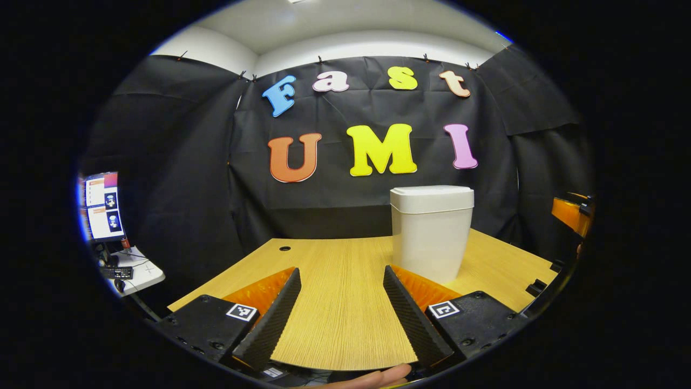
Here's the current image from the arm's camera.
(1) Which is the closer of the two, the wooden desk @ (335, 302) or point (229, 148)?
Options: the wooden desk @ (335, 302) | point (229, 148)
Solution: the wooden desk @ (335, 302)
(2) Which is the closer of the two, the white garbage bin @ (430, 237) or point (208, 149)?
Options: point (208, 149) | the white garbage bin @ (430, 237)
Solution: the white garbage bin @ (430, 237)
(3) Which is the closer of the two, point (492, 227) or point (313, 316)?
Options: point (492, 227) | point (313, 316)
Solution: point (313, 316)
(4) Which is the closer of the two, point (222, 186) or point (276, 261)?
Options: point (276, 261) | point (222, 186)
Solution: point (276, 261)
(5) How far back from the lens is point (363, 223)?
Options: 296.7 cm | 157.0 cm | 560.7 cm | 83.1 cm
Solution: 83.1 cm
